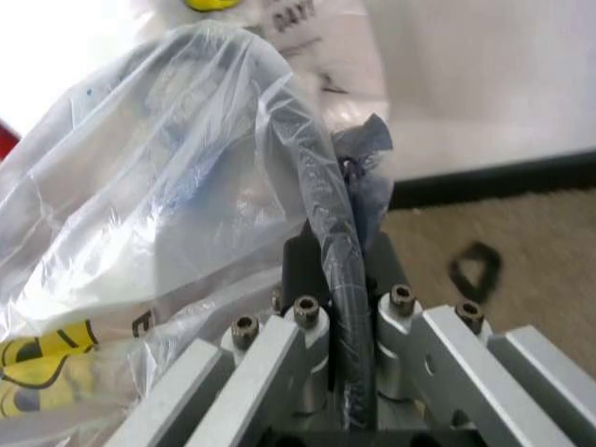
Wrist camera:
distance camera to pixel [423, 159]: 42.9 cm
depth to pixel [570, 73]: 30.4 cm
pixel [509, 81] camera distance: 32.6 cm
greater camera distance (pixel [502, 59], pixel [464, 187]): pixel [464, 187]
